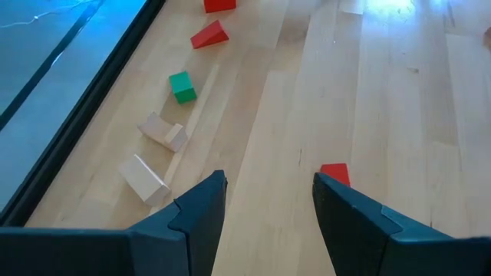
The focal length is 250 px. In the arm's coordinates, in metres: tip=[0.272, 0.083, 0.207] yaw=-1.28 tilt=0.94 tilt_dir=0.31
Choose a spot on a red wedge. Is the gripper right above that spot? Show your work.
Red wedge: pixel (210, 34)
Going straight down, the gripper lands at: (262, 259)
Gap right in the picture: about -0.083 m
Gap up in the picture: about 0.356 m
Picture right, in the arm's axes = (cos(yaw), sin(yaw)) = (cos(-1.28), sin(-1.28)) = (0.287, -0.958)
Picture up, in the arm's axes = (-sin(yaw), cos(yaw)) = (0.958, 0.287)
Move = gap right * picture right + gap up * picture up = -0.083 * (0.287, -0.958) + 0.356 * (0.958, 0.287) = (0.317, 0.182) m
Target = tip + move = (0.272, 0.083) + (0.317, 0.182) = (0.589, 0.265) m
Length of the move = sqrt(0.317^2 + 0.182^2) = 0.366 m
Lined up (within 0.02 m)? 0.366 >= 0.02, so no
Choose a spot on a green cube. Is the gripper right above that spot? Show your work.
Green cube: pixel (182, 86)
Going straight down, the gripper lands at: (262, 259)
Gap right in the picture: about -0.115 m
Gap up in the picture: about 0.234 m
Picture right, in the arm's axes = (cos(yaw), sin(yaw)) = (cos(-1.28), sin(-1.28)) = (0.287, -0.958)
Picture up, in the arm's axes = (-sin(yaw), cos(yaw)) = (0.958, 0.287)
Move = gap right * picture right + gap up * picture up = -0.115 * (0.287, -0.958) + 0.234 * (0.958, 0.287) = (0.191, 0.177) m
Target = tip + move = (0.272, 0.083) + (0.191, 0.177) = (0.463, 0.260) m
Length of the move = sqrt(0.191^2 + 0.177^2) = 0.260 m
Lined up (within 0.02 m)? 0.260 >= 0.02, so no
